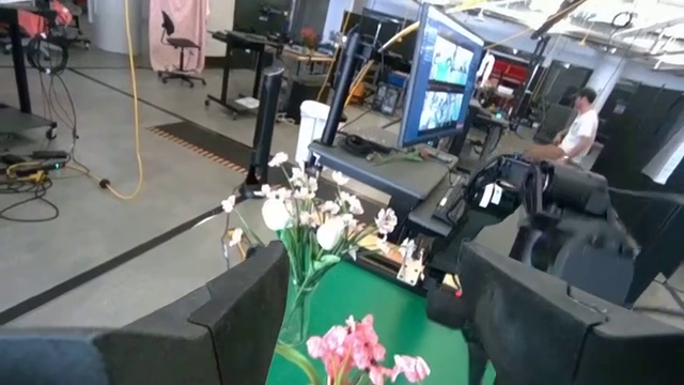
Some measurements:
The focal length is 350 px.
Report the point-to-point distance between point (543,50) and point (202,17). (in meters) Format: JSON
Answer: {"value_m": 4.6}
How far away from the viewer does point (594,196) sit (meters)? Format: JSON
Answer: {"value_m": 0.3}
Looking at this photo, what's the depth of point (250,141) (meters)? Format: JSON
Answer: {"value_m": 3.6}
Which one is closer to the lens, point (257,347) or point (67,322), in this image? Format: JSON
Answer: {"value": "point (257,347)"}
